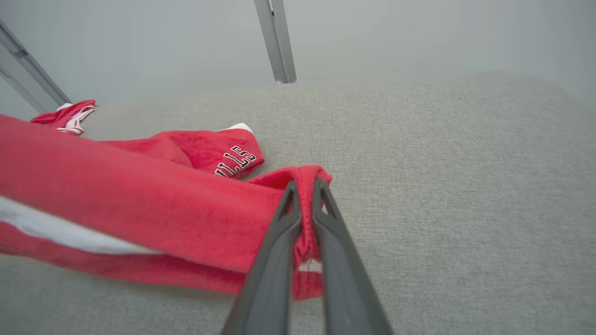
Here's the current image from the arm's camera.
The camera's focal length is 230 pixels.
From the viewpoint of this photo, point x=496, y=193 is 20.2 cm away.
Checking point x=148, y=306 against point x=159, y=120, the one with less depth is point x=148, y=306.
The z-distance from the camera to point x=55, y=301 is 21.1 cm.
